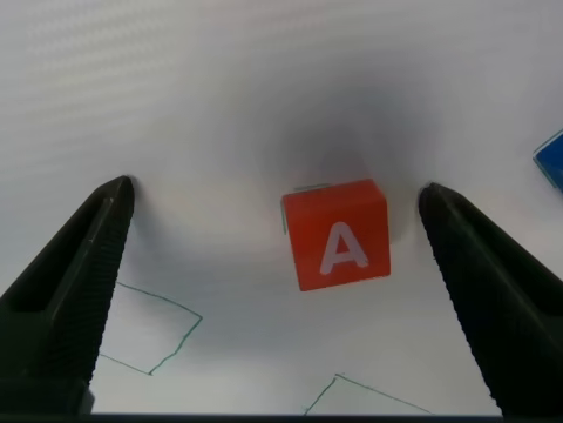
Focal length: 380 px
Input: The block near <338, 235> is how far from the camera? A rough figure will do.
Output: 112 millimeters
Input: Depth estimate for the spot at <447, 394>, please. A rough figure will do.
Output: 174 millimeters
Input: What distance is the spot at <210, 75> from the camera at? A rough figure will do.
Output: 103 millimeters
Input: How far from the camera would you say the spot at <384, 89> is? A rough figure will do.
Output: 110 millimeters
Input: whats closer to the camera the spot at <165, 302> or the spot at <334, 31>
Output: the spot at <334, 31>
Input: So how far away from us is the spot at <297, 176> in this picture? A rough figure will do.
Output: 119 millimeters
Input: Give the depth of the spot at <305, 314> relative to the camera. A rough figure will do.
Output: 145 millimeters
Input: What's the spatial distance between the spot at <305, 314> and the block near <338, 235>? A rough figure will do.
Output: 46 millimeters
